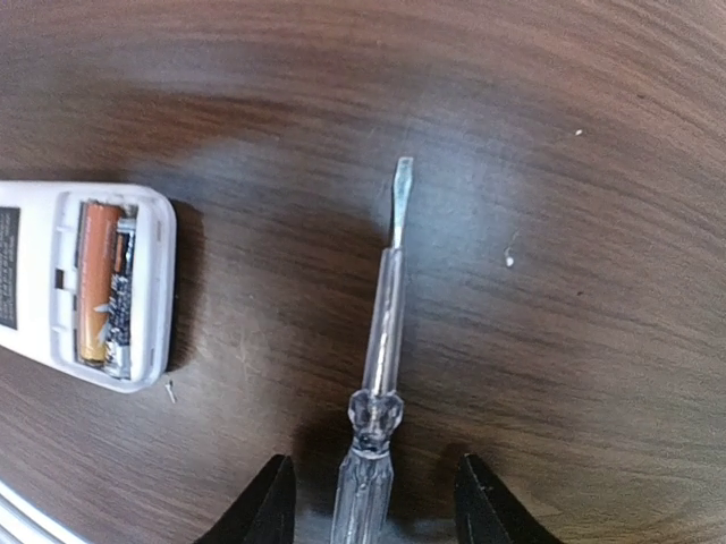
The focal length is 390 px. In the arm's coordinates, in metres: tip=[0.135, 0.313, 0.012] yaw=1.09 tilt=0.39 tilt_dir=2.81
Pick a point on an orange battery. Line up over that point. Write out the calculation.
Orange battery: pixel (99, 218)
Where the gripper would land: (374, 475)
Gap right in the picture ≈ -0.070 m
Gap up in the picture ≈ 0.069 m
Picture right, in the arm's axes = (cos(yaw), sin(yaw)) = (cos(1.09), sin(1.09)) = (0.462, 0.887)
Picture up, in the arm's axes = (-sin(yaw), cos(yaw)) = (-0.887, 0.462)
Move = gap right · picture right + gap up · picture up = -0.070 · (0.462, 0.887) + 0.069 · (-0.887, 0.462) = (-0.094, -0.030) m
Goal = tip + move = (0.135, 0.313) + (-0.094, -0.030) = (0.041, 0.283) m
Distance to move = √((-0.094)² + (-0.030)²) = 0.099 m
Lined up to begin with (within 0.02 m)? 0.099 ≥ 0.02, so no
